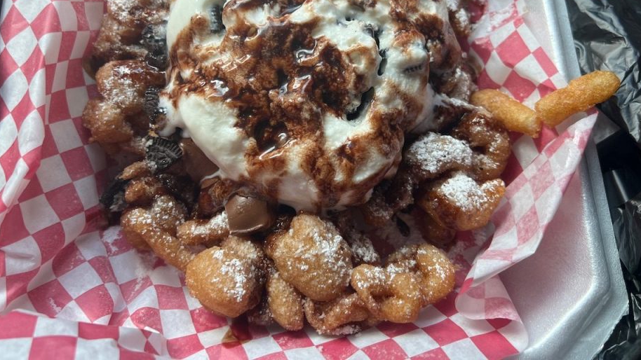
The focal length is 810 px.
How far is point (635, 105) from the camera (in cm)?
32.0
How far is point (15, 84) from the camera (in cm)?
31.5
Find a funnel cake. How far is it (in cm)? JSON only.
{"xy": [298, 105], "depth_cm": 29.7}
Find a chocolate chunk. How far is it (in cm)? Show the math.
Pixel: (248, 214)
Opposite edges: (226, 211), (275, 218)
Size in pixels = sqrt((275 - 226)^2 + (218 - 211)^2) = 49 px
Real size ≈ 1.9 cm
Depth = focal length * real size / size in pixels = 810 * 1.9 / 49 = 31.4 cm
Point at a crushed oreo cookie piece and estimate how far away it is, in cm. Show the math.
Pixel: (156, 45)
Opposite edges: (151, 24), (159, 68)
Size in pixels = sqrt((159 - 151)^2 + (68 - 24)^2) = 45 px
Real size ≈ 1.9 cm
Depth = focal length * real size / size in pixels = 810 * 1.9 / 45 = 34.2 cm
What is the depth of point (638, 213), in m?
0.306
